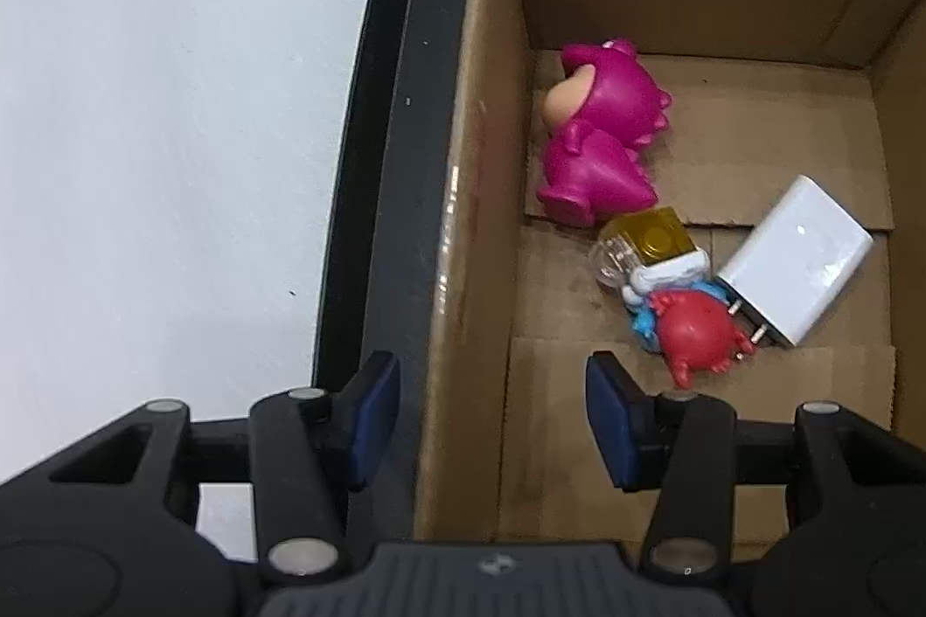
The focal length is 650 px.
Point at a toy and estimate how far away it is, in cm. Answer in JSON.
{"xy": [606, 92], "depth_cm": 19.9}
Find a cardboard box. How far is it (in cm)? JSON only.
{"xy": [825, 37], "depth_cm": 20.7}
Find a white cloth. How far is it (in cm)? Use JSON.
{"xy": [96, 95], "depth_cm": 30.2}
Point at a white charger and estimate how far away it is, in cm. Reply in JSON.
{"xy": [805, 249], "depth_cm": 18.8}
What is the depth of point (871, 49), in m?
0.21
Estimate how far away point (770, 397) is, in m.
0.19
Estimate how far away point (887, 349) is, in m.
0.19
